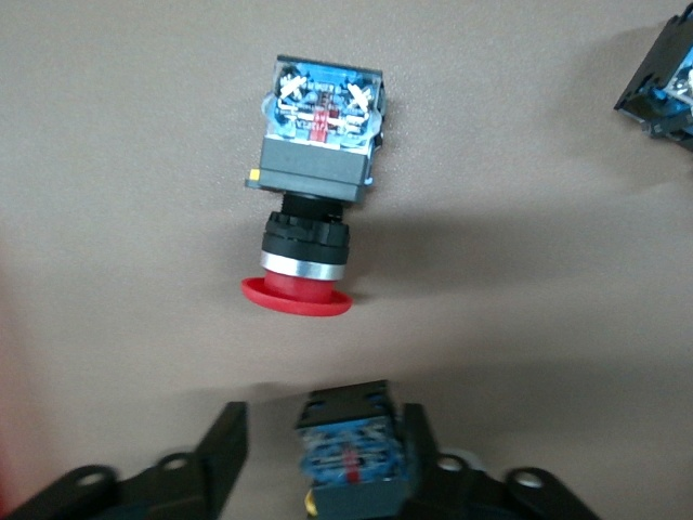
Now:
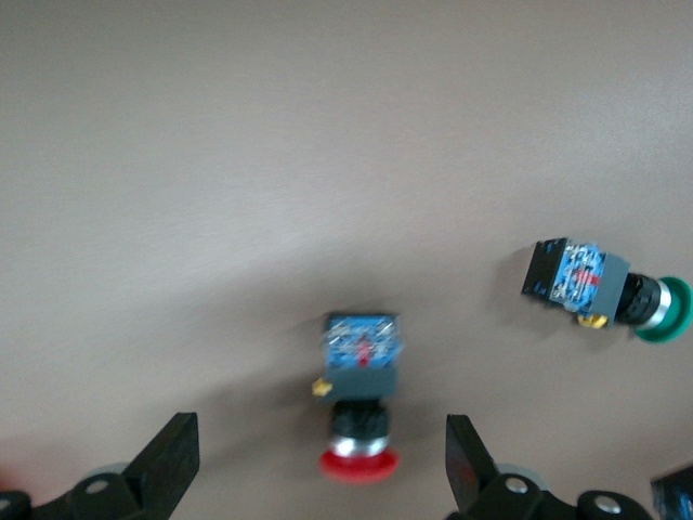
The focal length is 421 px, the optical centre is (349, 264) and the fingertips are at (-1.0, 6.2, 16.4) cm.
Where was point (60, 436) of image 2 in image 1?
out of view
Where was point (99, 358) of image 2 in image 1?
out of view
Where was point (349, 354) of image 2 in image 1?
[302, 121]
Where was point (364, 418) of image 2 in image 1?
[313, 232]
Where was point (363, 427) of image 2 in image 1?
[308, 243]
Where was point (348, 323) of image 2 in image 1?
[308, 73]
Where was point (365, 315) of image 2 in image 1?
[339, 69]
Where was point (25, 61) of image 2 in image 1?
out of view
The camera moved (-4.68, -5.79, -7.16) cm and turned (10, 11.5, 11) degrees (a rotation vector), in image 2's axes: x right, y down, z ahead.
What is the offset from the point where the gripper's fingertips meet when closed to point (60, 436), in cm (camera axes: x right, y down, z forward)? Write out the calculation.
Match in image 1: out of view, so can't triangulate
Depth ≈ 20.6 cm
Right of the camera ≈ -14.4 cm
Down from the camera ≈ 8.5 cm
Offset = (right, down, depth) − fingertips = (-14.4, 8.5, 20.6) − (-1.0, 6.2, 16.4) = (-13.4, 2.3, 4.2) cm
Between the fingers? no
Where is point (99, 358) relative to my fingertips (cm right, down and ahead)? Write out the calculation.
Match in image 1: out of view, so can't triangulate
Depth ≈ 20.9 cm
Right of the camera ≈ -12.6 cm
Down from the camera ≈ 4.7 cm
Offset = (right, down, depth) − fingertips = (-12.6, 4.7, 20.9) − (-1.0, 6.2, 16.4) = (-11.6, -1.5, 4.5) cm
Between the fingers? no
